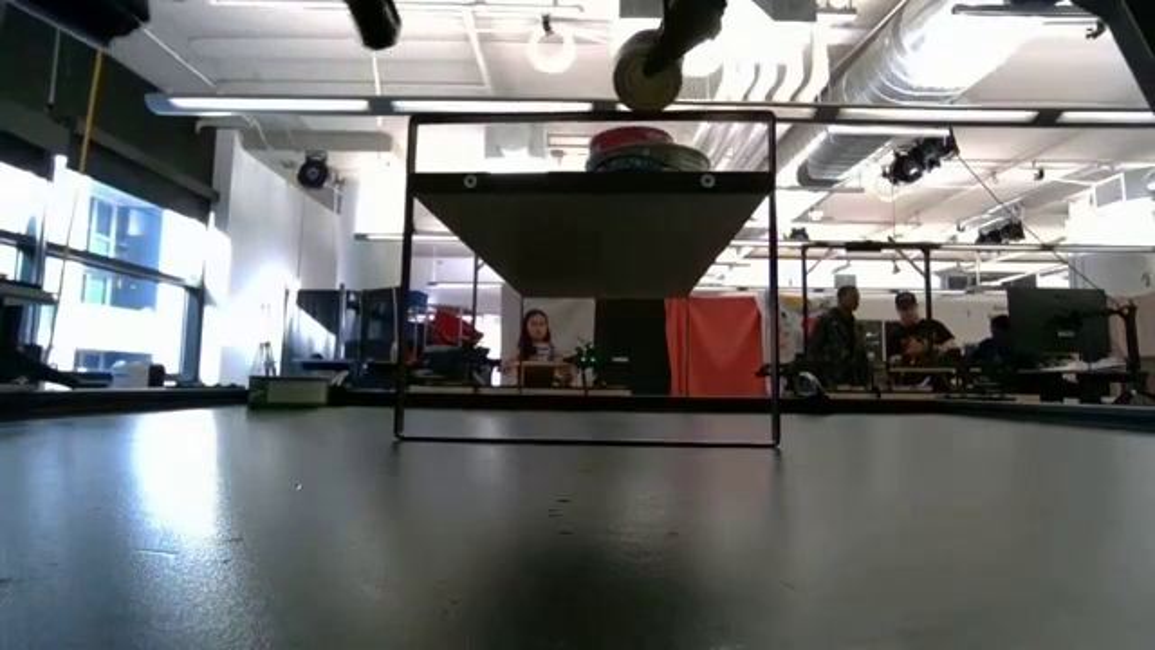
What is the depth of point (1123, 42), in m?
0.436
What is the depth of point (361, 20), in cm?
35.2
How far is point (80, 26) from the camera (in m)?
0.352
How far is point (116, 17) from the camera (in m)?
0.356
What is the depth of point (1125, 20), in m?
0.424
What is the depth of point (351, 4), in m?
0.347
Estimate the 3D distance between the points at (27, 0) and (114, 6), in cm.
3.9
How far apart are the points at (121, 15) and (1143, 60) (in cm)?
68.4
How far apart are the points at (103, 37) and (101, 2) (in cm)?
2.4
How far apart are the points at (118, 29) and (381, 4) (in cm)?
16.7
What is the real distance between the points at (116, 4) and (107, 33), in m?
0.020
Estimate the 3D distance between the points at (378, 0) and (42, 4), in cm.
18.6
